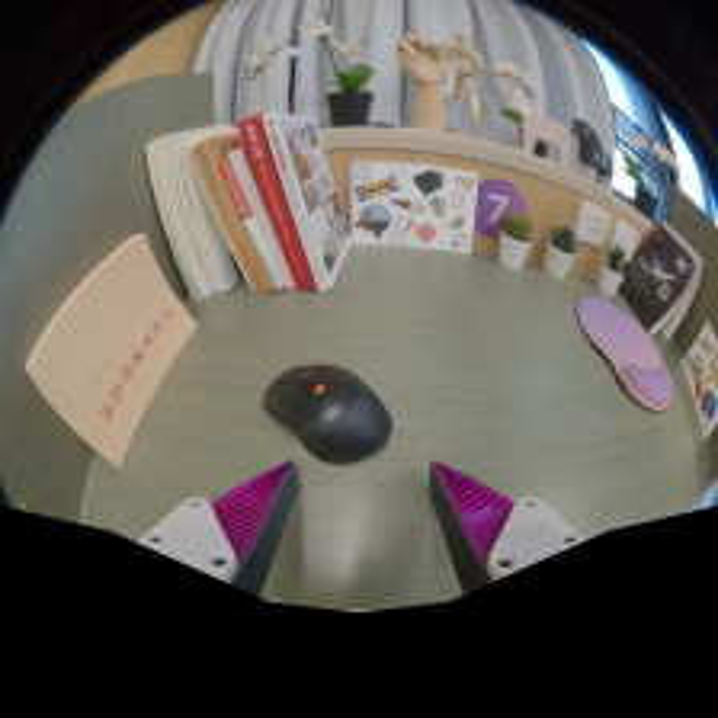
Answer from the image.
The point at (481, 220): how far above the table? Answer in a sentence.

Its height is 6.1 cm.

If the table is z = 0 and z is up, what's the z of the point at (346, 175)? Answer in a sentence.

Its height is 12.5 cm.

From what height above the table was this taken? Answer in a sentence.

The camera is at 20.6 cm.

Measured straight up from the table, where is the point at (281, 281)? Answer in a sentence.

Its height is 1.6 cm.

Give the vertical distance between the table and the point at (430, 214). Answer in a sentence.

Its height is 6.3 cm.

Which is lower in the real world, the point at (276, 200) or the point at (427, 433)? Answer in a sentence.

It's the point at (427, 433).

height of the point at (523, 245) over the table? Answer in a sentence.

Its height is 5.2 cm.

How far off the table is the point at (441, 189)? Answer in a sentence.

Its height is 10.9 cm.

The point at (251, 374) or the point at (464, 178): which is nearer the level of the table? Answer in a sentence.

It's the point at (251, 374).

